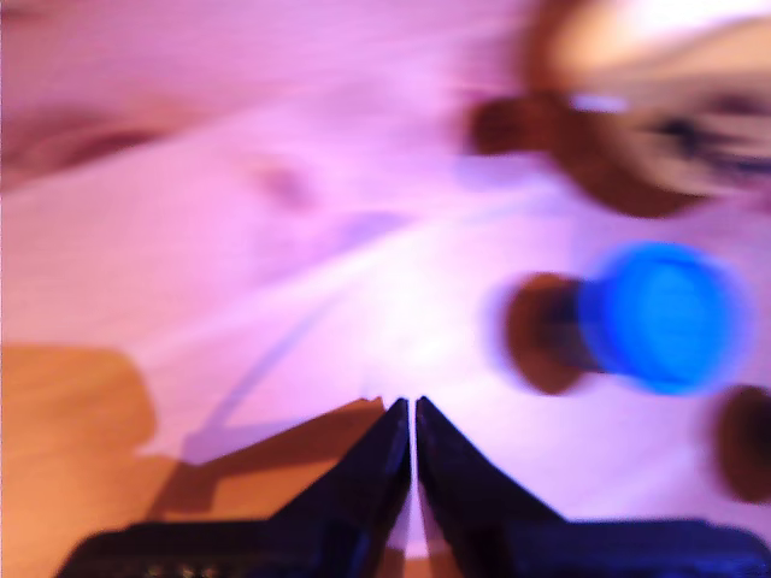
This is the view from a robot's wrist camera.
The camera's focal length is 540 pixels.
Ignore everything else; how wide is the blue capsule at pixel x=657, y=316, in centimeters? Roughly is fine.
4 cm

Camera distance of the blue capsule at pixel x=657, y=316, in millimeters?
132 mm

